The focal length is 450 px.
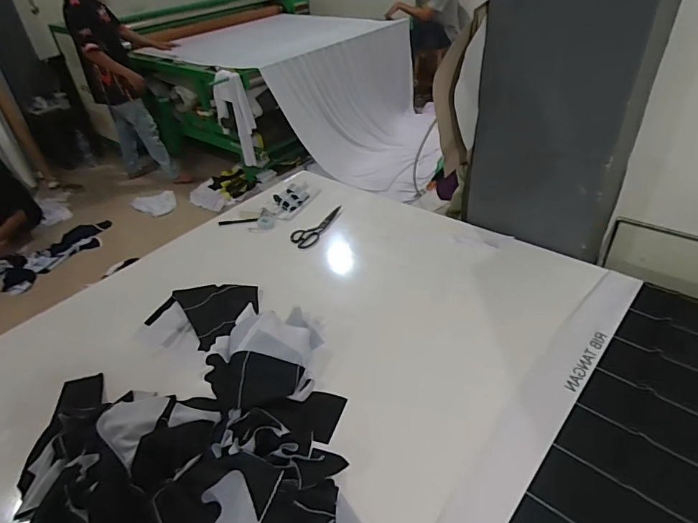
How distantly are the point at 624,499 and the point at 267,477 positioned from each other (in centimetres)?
54.9

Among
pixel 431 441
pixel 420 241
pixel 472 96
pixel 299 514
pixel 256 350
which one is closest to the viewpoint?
pixel 299 514

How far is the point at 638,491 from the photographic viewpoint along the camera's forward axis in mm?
691

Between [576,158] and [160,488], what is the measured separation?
104.8 cm

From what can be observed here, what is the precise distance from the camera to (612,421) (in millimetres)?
778

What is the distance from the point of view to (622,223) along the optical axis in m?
1.18

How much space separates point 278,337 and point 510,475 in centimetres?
46.8

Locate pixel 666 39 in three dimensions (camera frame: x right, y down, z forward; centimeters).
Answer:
(67.9, -47.4, 95.4)

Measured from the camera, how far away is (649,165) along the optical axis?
3.534 ft

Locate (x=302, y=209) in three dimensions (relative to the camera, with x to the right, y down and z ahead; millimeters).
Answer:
(-146, -164, 1404)

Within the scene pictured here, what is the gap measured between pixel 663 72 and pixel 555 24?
0.28m

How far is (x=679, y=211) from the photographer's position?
1094mm

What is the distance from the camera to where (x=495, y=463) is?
2.349 feet

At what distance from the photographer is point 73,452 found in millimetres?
760

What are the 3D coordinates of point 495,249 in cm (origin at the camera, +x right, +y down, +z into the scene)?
(37.9, -3.1, 115.3)

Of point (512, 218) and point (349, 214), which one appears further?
point (349, 214)

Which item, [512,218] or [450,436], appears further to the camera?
[512,218]

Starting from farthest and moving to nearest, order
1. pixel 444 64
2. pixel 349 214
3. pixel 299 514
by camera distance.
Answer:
pixel 349 214 → pixel 444 64 → pixel 299 514

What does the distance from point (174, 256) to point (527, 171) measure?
38.42 inches

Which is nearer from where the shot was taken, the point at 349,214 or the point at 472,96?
the point at 472,96

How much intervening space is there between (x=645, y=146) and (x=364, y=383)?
871mm

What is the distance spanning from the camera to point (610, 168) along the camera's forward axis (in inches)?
38.29

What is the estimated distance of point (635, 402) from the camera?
0.80 meters
